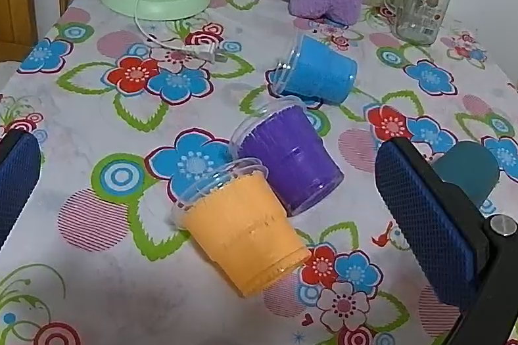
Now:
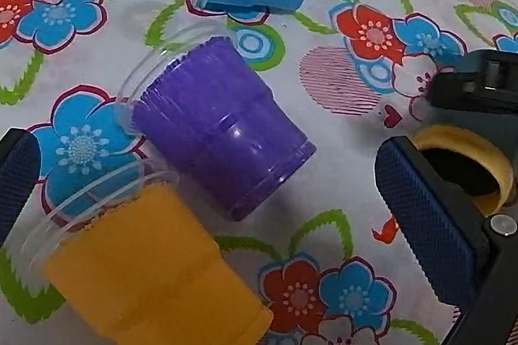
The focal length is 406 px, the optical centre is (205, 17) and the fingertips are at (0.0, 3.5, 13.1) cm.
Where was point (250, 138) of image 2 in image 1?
[308, 163]
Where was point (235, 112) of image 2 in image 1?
[302, 146]
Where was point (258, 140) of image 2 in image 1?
[312, 166]
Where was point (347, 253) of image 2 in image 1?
[354, 247]
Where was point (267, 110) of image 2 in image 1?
[320, 149]
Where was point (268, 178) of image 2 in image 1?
[316, 185]
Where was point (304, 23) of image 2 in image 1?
[345, 113]
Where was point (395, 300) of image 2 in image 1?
[382, 279]
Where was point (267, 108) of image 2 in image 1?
[321, 148]
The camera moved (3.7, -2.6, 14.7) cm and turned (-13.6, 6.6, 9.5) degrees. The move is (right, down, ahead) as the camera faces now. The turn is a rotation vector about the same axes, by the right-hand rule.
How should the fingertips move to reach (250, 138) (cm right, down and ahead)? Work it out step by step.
Match in image 1: (308, 163)
Lens distortion: significant, but it mostly cancels in the depth
Corrected for the turn = (308, 163) rotated by (13.6, -6.6, -9.5) degrees = (269, 46)
Parallax in y = 46 - 138 = -92 px
Pixels from centre = 46 - 17 = 29 px
Depth = (focal length × move down - pixels from centre × move ahead) / parallax = (406 × (-2.6) - 29 × 14.7) / (-92) = (-1055.6 - 426.3) / (-92) = -1481.9 / (-92) = 16.1 cm
Right of the camera ≈ 1.9 cm
Down from the camera ≈ 5.0 cm
From the fingertips = (right, down, depth) - fingertips = (1.9, 5.0, 16.1) - (0.0, 3.5, 13.1) = (1.9, 1.5, 3.0) cm
If I closed now, would that point be between the fingertips? no
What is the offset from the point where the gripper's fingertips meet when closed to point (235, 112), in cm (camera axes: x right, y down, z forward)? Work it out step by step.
Match in image 1: (302, 146)
Lens distortion: too large to triangulate
Depth by eye ≈ 17.2 cm
Right of the camera = (x - centre x) × depth / focal length = (235 - 205) × 17.2 / 406 = 1.3 cm
Down from the camera = (y - centre y) × depth / focal length = (112 - 17) × 17.2 / 406 = 4.0 cm
From the fingertips = (right, down, depth) - fingertips = (1.3, 4.0, 17.2) - (0.0, 3.5, 13.1) = (1.3, 0.5, 4.1) cm
If I closed now, would that point be between the fingertips? no
